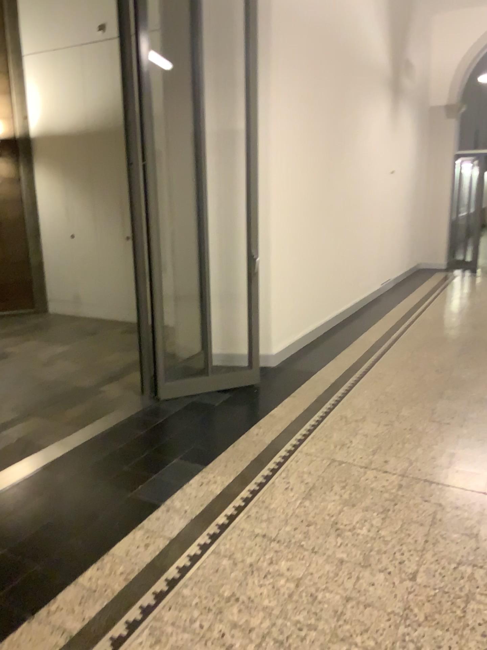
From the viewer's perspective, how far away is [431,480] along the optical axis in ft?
9.22

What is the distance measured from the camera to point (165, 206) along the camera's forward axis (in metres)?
4.69

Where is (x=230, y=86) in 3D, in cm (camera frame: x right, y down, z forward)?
(-9, -184, 425)

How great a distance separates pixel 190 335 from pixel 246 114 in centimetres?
190

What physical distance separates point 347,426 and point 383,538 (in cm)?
116

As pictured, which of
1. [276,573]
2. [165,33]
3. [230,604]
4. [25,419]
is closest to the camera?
[230,604]

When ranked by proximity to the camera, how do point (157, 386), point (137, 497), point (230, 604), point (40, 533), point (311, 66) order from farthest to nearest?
1. point (311, 66)
2. point (157, 386)
3. point (137, 497)
4. point (40, 533)
5. point (230, 604)

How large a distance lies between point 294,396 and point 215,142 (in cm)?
214

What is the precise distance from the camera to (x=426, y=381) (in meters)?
4.25

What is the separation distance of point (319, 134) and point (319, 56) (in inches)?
26.4

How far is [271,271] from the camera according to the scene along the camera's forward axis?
4547mm

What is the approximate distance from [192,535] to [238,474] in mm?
555

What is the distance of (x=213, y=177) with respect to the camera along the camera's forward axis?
443cm

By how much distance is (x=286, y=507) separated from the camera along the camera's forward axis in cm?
257

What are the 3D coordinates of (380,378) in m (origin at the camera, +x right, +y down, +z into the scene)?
(1.12, 0.49, 4.33)

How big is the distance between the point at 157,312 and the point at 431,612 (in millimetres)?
2947

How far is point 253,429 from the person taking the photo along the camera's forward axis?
3434 millimetres

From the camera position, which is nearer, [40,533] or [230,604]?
[230,604]

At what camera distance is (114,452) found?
3.13 meters

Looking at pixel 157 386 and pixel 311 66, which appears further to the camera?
pixel 311 66

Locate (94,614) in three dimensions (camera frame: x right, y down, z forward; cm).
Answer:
(-53, 107, 193)

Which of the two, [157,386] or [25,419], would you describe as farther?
[157,386]

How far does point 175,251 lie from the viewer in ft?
15.6
